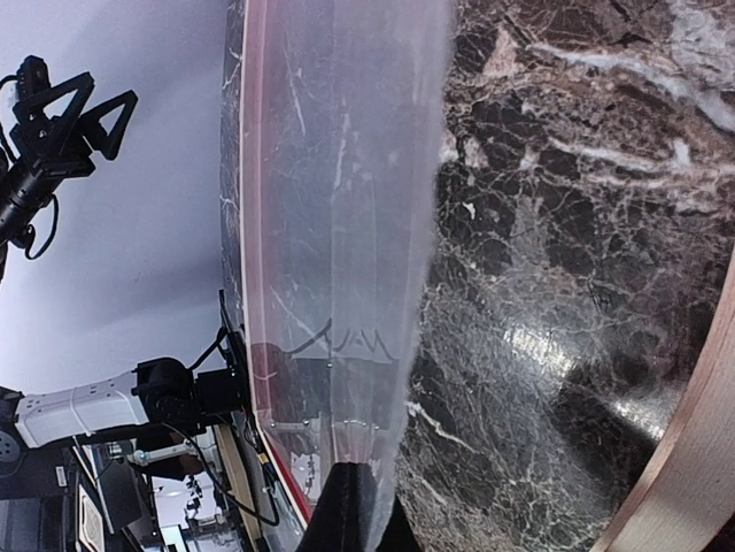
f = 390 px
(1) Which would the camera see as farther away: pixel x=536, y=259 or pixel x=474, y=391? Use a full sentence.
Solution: Between pixel x=536, y=259 and pixel x=474, y=391, the more distant from the lens is pixel x=474, y=391.
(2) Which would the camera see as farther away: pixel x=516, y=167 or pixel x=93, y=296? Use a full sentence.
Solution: Between pixel x=516, y=167 and pixel x=93, y=296, the more distant from the lens is pixel x=93, y=296.
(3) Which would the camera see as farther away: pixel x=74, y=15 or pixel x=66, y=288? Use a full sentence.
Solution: Between pixel x=74, y=15 and pixel x=66, y=288, the more distant from the lens is pixel x=66, y=288.
